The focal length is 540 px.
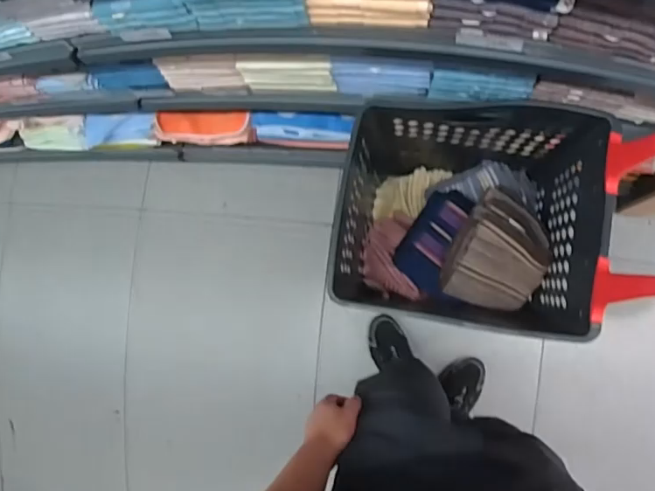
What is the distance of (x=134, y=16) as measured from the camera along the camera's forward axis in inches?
33.10

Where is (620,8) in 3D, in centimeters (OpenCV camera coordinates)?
(37.5, -34.4, 61.0)

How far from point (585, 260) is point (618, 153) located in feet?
0.638

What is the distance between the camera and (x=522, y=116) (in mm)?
930

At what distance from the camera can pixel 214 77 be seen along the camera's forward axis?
43.39 inches

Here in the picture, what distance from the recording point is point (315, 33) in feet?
2.833

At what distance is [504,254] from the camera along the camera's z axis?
1.016 meters

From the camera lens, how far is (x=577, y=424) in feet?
4.535

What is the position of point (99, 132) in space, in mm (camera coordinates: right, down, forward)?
(-700, -345, 1492)

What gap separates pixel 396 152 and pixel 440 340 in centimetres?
52.4

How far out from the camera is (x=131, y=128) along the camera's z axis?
1.445 metres

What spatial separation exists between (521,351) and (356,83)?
862 millimetres

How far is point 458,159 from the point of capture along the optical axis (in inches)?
49.26

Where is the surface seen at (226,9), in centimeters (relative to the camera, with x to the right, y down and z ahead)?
(-18.0, -37.4, 79.8)

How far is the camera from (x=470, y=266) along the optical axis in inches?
41.81
